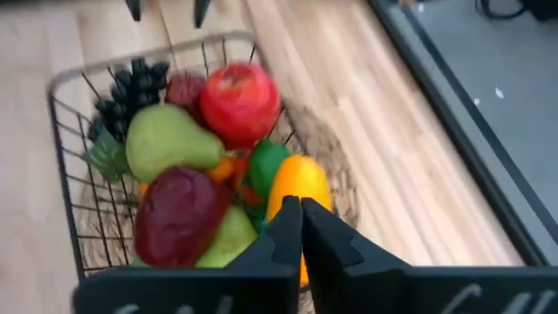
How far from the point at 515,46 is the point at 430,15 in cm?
55.4

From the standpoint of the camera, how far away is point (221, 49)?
479 millimetres

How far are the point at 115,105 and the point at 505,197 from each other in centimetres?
54.1

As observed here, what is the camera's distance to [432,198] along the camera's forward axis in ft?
1.404

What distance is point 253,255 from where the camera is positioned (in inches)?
2.46

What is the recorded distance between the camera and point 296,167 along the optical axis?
24.3cm

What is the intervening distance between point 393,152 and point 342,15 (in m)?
0.286

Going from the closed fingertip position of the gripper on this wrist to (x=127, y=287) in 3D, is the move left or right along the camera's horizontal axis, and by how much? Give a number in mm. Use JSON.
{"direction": "left", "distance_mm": 29}

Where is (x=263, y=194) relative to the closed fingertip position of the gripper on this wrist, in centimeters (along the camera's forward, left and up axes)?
(18.2, 2.5, -1.9)

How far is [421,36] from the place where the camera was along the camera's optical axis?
1681 mm

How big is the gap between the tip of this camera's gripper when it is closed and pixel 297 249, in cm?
4.4

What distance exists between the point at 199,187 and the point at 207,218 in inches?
1.04

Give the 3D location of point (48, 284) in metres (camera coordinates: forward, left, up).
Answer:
(0.329, 0.268, -0.148)

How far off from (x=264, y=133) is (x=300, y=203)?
18.9 cm

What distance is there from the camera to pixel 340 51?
20.05 inches

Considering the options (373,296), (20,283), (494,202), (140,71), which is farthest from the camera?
(494,202)

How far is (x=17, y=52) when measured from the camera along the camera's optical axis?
1.417 ft

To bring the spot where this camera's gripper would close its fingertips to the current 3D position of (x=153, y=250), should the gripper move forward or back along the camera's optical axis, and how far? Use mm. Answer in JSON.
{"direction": "forward", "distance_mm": 104}

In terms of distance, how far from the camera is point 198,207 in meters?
0.218

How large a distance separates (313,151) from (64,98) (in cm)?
37.4

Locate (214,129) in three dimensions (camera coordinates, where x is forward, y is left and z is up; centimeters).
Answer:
(26.8, 5.9, 2.7)

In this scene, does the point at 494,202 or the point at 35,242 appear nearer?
the point at 35,242

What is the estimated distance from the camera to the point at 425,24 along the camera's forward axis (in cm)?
171.5

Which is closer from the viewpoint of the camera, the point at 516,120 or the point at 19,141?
the point at 19,141

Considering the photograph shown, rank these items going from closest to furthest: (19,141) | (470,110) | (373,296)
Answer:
(373,296) < (19,141) < (470,110)

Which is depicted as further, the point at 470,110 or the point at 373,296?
the point at 470,110

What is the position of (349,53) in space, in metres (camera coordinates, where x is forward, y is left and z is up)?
(0.510, -0.129, 0.188)
